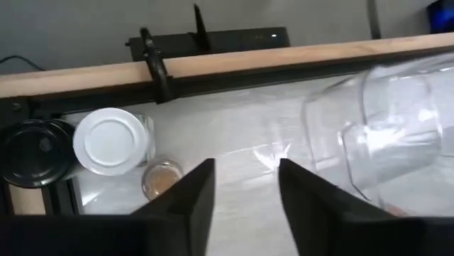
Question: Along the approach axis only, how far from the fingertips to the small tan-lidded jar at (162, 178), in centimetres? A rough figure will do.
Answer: Roughly 11 cm.

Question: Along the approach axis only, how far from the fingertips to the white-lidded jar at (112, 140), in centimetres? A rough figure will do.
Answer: Roughly 4 cm.

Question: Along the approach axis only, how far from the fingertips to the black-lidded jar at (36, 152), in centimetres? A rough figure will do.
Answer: Roughly 3 cm.

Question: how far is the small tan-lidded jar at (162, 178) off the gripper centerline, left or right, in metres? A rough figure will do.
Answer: 0.08 m to the left.

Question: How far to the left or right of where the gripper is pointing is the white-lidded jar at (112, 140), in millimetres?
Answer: 83 mm to the left.

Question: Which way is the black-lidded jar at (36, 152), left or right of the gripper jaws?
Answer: Left.

